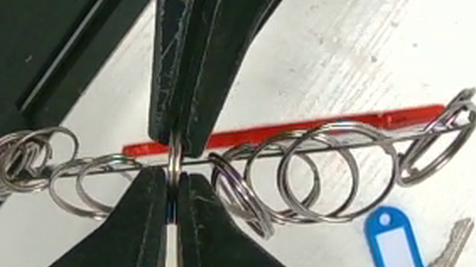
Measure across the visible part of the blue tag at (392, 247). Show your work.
Actual size ≈ 2.3 cm
Endpoints: (371, 255), (416, 240)
Size in pixels = sqrt((416 - 371)^2 + (255 - 240)^2) = 47 px
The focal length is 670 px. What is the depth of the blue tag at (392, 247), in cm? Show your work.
Distance from the camera = focal length * actual size / size in pixels = 670 * 2.3 / 47 = 32.8 cm
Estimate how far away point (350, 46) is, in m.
0.329
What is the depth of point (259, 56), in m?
0.333
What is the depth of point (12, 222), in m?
0.347
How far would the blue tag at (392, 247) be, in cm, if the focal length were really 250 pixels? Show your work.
Distance from the camera = focal length * actual size / size in pixels = 250 * 2.3 / 47 = 12.2 cm
